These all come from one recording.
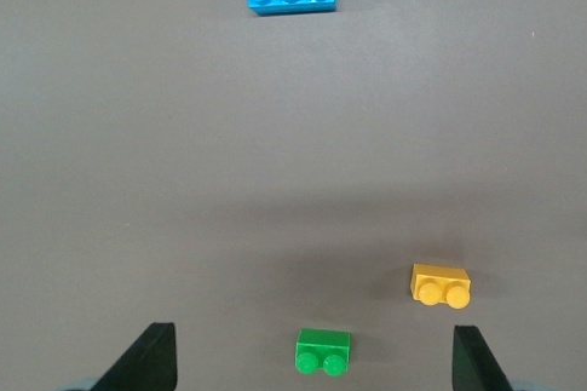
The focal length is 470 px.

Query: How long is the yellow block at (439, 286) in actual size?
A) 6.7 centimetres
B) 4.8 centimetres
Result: A
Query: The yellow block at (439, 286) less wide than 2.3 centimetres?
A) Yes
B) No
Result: B
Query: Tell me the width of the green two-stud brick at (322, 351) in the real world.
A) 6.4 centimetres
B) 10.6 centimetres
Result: A
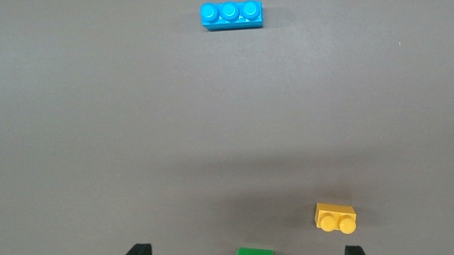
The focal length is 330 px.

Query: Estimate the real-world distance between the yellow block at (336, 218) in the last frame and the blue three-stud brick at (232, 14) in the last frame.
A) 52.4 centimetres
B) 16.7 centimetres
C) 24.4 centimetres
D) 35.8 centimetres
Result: D
